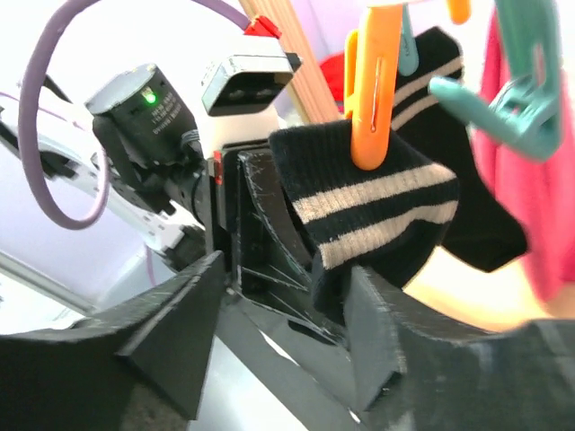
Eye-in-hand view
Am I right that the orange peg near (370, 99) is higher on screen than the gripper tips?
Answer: yes
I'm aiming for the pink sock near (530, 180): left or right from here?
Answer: right
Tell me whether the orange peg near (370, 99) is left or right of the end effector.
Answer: right
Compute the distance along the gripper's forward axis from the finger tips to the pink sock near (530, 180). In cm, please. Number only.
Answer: 17
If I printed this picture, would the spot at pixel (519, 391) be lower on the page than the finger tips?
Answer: yes
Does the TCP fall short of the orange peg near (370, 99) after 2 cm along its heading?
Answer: yes
